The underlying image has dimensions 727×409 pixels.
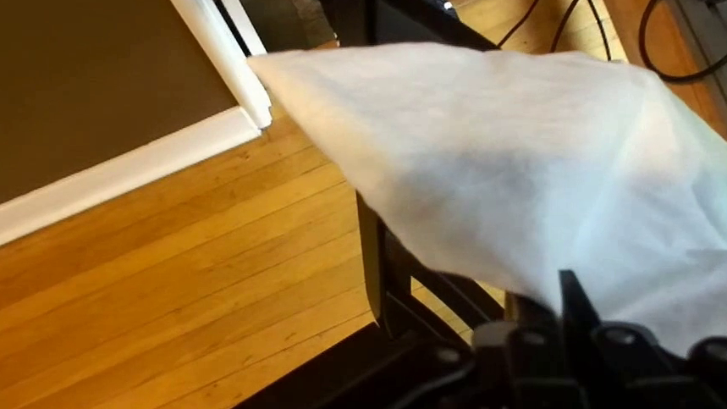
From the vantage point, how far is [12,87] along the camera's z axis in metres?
1.32

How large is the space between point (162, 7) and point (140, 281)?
2.010ft

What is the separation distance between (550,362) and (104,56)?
4.510ft

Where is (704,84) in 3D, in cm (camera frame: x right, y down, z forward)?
(31.3, -11.1, 54.6)

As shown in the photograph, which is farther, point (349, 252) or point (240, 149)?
point (240, 149)

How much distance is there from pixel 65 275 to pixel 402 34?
4.605 ft

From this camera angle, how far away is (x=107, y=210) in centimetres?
160.3

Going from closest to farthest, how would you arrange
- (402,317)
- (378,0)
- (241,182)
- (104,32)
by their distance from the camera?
(378,0), (402,317), (104,32), (241,182)

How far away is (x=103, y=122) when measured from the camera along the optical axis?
1475 millimetres

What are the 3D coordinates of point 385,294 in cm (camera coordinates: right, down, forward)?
(2.5, 10.1, 69.5)

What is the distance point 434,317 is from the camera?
0.65m

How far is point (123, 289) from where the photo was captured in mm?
1491

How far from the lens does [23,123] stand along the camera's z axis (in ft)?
4.59

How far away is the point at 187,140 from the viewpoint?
61.95 inches

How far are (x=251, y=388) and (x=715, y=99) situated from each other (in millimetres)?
1068

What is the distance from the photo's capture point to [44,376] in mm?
1437

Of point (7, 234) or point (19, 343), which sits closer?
point (19, 343)

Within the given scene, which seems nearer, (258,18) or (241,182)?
(241,182)

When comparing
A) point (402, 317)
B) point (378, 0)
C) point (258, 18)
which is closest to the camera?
point (378, 0)

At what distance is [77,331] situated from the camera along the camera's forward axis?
147.0 cm

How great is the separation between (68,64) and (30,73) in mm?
70

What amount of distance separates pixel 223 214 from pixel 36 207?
44.9 cm

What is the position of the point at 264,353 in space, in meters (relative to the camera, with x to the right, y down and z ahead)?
(-0.209, 0.320, 1.343)
